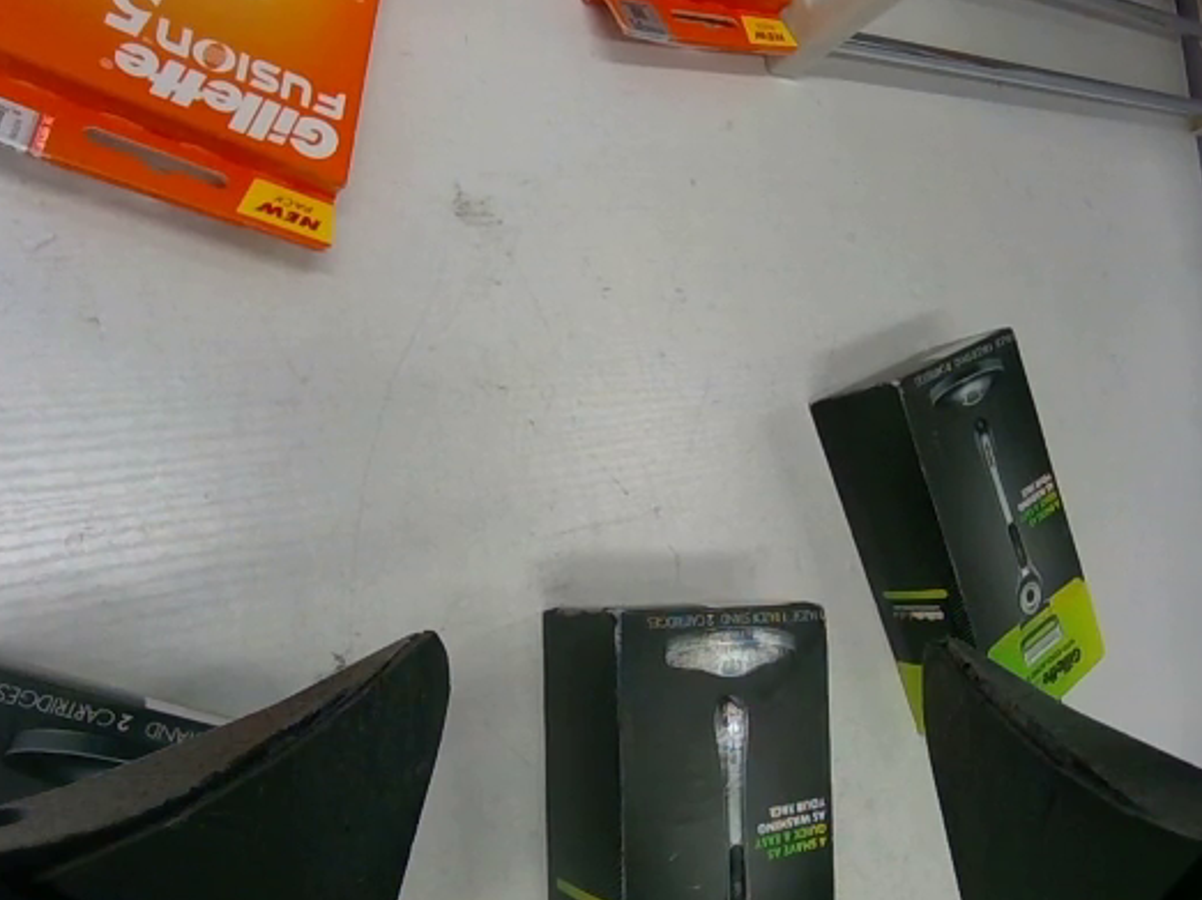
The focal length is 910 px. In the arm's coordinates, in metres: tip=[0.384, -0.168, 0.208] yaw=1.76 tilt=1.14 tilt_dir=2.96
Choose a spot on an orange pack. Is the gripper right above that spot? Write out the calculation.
Orange pack: at (208, 100)
Where the gripper would land: (358, 653)
Error right in the picture ≈ -0.061 m
Error up in the picture ≈ 0.159 m
Picture right, in the arm's axes = (cos(yaw), sin(yaw)) = (cos(1.76), sin(1.76)) = (-0.188, 0.982)
Picture up, in the arm's axes = (-sin(yaw), cos(yaw)) = (-0.982, -0.188)
Move = error right × picture right + error up × picture up = -0.061 × (-0.188, 0.982) + 0.159 × (-0.982, -0.188) = (-0.145, -0.090) m
Target = tip + move = (0.384, -0.168) + (-0.145, -0.090) = (0.239, -0.258) m
Distance to move = √((-0.145)² + (-0.090)²) = 0.171 m
Lined up (within 0.02 m)? 0.171 ≥ 0.02, so no
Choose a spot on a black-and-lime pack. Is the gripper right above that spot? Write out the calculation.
Black-and-lime pack: at (685, 712)
Where the gripper would land: (358, 653)
Error right in the picture ≈ 0.095 m
Error up in the picture ≈ -0.019 m
Picture right, in the arm's axes = (cos(yaw), sin(yaw)) = (cos(1.76), sin(1.76)) = (-0.188, 0.982)
Picture up, in the arm's axes = (-sin(yaw), cos(yaw)) = (-0.982, -0.188)
Move = error right × picture right + error up × picture up = 0.095 × (-0.188, 0.982) + (-0.019) × (-0.982, -0.188) = (0.001, 0.097) m
Target = tip + move = (0.384, -0.168) + (0.001, 0.097) = (0.385, -0.071) m
Distance to move = √(0.001² + 0.097²) = 0.097 m
Lined up (within 0.02 m)? 0.097 ≥ 0.02, so no
